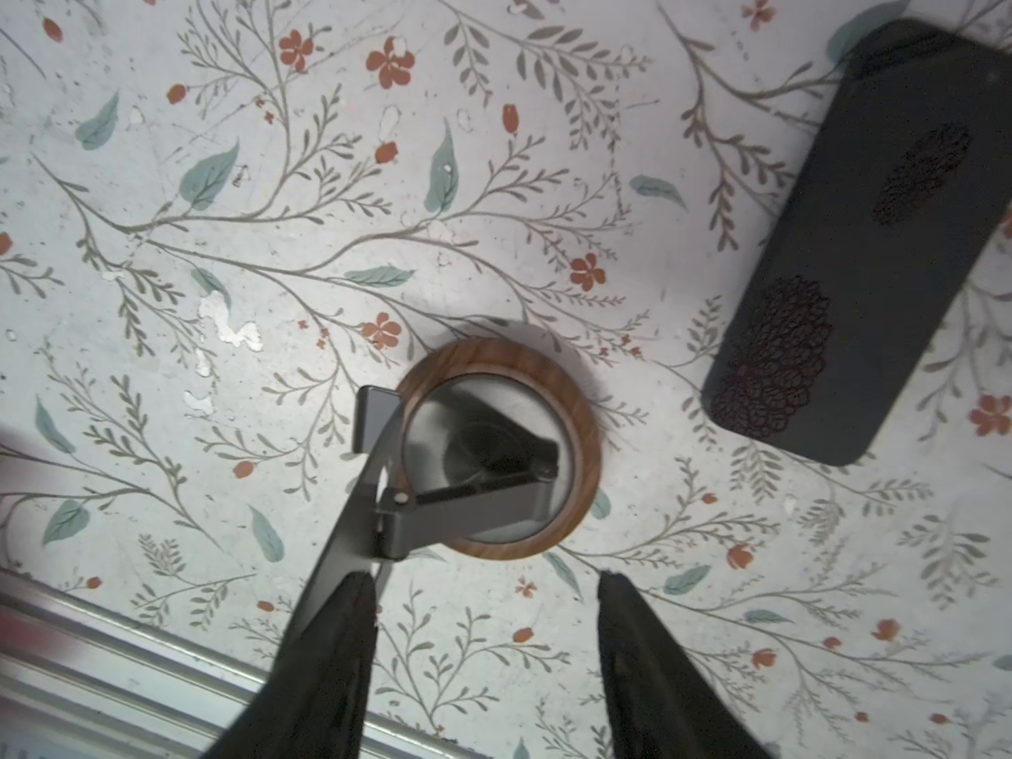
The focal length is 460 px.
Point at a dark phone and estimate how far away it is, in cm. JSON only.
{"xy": [941, 117], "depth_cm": 15.8}
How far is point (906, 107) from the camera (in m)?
0.158
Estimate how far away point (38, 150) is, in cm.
18.2
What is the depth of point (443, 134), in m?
0.174
